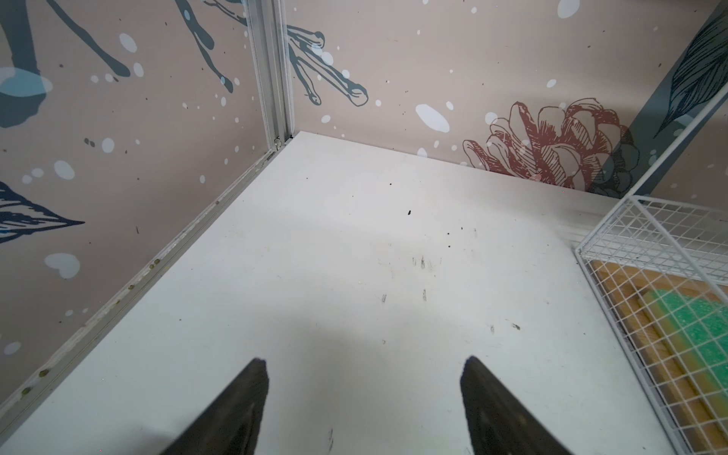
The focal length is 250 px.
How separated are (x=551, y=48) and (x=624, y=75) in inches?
4.11

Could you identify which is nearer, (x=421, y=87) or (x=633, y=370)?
(x=633, y=370)

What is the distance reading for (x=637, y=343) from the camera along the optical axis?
0.219 m

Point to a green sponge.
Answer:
(693, 319)

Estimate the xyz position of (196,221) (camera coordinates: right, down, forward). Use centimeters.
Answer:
(-22.8, 0.0, 35.3)

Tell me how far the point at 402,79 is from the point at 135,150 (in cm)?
35.8

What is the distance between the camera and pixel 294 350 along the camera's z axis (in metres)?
0.202

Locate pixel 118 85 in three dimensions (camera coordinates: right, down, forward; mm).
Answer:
(-223, -116, 233)

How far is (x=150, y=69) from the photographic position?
0.840 ft

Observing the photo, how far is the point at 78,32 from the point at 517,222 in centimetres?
46.6

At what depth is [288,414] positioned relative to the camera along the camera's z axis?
0.173 meters

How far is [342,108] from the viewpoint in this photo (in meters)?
0.452

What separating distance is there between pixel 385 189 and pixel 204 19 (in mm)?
289

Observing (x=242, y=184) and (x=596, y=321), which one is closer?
(x=596, y=321)

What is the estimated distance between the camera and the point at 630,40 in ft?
1.063

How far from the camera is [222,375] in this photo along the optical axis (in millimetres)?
185

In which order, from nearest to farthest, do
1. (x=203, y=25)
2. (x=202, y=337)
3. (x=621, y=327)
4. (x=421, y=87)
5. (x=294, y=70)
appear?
(x=202, y=337) → (x=621, y=327) → (x=203, y=25) → (x=421, y=87) → (x=294, y=70)

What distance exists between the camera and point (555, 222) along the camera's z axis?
1.120 ft
